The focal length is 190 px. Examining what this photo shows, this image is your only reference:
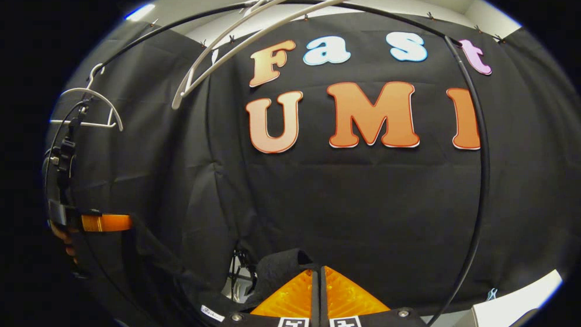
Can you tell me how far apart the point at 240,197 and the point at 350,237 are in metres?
0.677

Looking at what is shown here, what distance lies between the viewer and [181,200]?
92.8 cm

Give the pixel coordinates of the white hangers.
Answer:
(266, 28)

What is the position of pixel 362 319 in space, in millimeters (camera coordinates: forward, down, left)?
(53, 82, -30)

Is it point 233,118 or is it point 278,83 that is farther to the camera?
point 233,118

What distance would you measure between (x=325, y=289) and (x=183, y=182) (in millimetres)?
1082

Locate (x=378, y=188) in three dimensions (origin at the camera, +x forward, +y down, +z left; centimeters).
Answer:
(69.6, 11.3, -35.7)

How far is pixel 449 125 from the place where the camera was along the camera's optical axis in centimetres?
55.1

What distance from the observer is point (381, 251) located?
0.692m

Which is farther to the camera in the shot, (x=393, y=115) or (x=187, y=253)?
(x=187, y=253)

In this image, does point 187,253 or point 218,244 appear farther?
point 218,244

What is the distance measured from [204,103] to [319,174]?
95.8 centimetres

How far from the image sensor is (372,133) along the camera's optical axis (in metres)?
0.694

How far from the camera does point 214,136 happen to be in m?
1.126

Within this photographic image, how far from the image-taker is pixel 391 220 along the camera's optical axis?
67.2 cm

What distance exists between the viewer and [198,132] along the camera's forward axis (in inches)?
42.50

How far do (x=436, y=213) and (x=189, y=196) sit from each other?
1260mm

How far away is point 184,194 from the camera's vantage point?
37.33 inches

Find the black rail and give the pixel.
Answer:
(485, 158)
